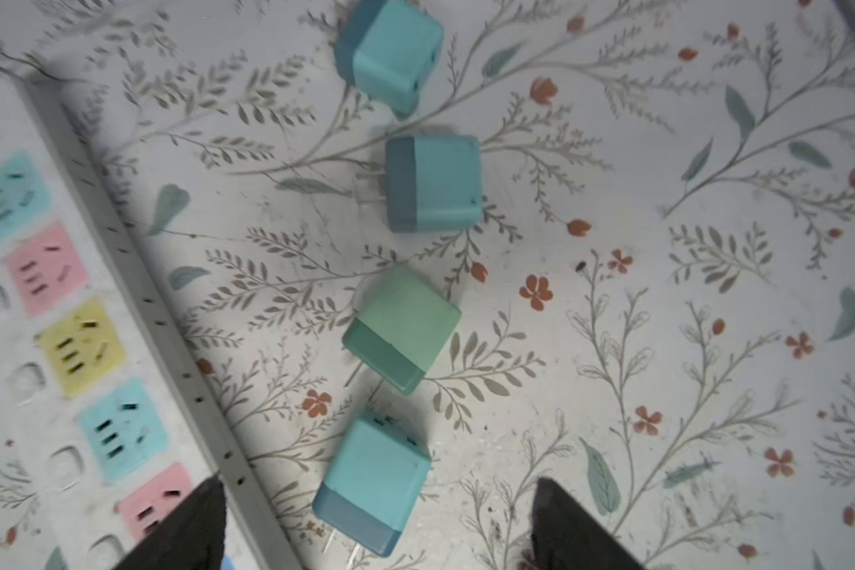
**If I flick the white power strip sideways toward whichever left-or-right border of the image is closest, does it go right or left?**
left

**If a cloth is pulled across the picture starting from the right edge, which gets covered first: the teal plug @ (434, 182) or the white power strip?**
the teal plug

